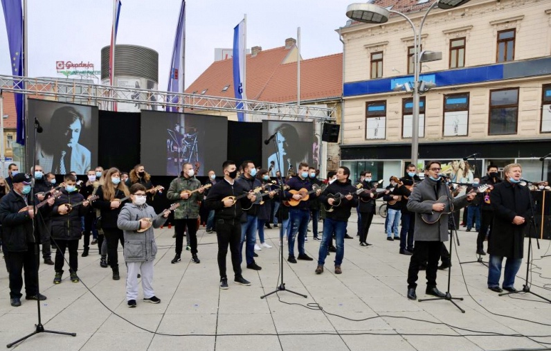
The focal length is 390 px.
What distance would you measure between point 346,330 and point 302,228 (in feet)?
12.7

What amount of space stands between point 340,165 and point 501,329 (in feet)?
72.6

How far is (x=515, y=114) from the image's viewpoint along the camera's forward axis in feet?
68.1

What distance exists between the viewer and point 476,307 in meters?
5.45

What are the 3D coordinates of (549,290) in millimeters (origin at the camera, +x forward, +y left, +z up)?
(6395, -4486, -1878)

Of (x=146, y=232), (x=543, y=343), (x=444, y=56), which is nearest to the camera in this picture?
(x=543, y=343)

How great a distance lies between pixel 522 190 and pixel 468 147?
1722 cm

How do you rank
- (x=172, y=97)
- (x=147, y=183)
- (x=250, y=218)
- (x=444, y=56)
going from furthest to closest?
(x=444, y=56)
(x=172, y=97)
(x=147, y=183)
(x=250, y=218)

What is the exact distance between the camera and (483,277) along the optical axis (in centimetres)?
716

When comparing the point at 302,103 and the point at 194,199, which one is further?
the point at 302,103

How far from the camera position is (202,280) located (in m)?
6.68

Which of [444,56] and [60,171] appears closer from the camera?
[60,171]

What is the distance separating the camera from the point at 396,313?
5098 mm

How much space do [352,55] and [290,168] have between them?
13.5 meters

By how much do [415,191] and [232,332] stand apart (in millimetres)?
3338

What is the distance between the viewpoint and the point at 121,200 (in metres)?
6.75

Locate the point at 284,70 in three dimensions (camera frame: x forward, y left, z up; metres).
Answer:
(34.00, -0.75, 9.14)

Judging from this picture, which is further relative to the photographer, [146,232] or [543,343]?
[146,232]

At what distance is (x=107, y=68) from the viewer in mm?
28188

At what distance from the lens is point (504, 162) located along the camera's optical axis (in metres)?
21.0

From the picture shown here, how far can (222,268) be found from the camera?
6133mm

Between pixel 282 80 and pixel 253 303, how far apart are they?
2906cm

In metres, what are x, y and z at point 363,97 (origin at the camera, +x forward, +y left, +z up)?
(25.69, -5.75, 5.09)
